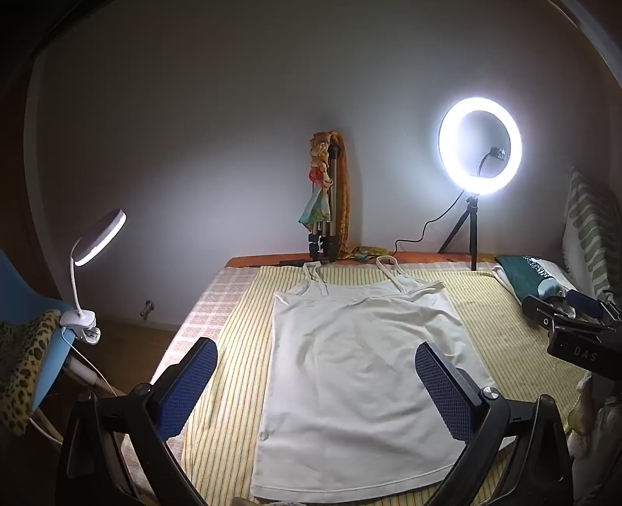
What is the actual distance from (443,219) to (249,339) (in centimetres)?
60.6

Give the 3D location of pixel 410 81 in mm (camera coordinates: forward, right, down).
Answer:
(436, 252, -483)

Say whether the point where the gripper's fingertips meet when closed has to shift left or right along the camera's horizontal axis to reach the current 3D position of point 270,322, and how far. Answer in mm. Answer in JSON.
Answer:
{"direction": "left", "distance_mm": 81}

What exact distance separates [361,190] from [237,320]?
17.50 inches

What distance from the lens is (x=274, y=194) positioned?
61.8cm

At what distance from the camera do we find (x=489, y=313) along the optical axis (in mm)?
405

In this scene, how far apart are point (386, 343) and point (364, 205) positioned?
0.389 metres

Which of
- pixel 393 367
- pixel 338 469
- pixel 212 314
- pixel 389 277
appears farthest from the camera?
pixel 389 277

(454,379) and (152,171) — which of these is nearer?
(454,379)

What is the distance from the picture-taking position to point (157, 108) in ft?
1.585

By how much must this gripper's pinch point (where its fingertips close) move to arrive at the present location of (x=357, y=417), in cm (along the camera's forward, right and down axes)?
(13.0, 5.6, 15.7)

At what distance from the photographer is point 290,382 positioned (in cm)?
31.7

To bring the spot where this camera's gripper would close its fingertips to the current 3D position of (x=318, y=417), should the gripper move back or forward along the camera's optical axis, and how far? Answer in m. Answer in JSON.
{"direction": "forward", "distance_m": 0.133}

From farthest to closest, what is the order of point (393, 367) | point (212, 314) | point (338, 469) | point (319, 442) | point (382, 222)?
point (382, 222), point (212, 314), point (393, 367), point (319, 442), point (338, 469)

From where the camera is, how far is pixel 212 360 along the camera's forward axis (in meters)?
0.101

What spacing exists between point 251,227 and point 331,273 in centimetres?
27.3

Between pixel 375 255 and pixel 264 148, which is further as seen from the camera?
pixel 375 255

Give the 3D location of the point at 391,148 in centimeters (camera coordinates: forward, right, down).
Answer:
(53.8, 20.3, -31.1)

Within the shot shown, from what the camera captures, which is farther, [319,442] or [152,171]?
[152,171]

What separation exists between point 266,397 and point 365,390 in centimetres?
13.9

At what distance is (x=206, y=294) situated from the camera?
0.536m

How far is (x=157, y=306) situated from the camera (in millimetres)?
856

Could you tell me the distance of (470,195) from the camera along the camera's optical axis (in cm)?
55.4

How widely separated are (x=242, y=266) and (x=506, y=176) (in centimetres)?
79.5

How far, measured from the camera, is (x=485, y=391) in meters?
0.060

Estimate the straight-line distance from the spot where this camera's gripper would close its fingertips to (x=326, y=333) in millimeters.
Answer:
284

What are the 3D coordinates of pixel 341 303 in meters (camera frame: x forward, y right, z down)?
(0.472, 0.056, 0.069)
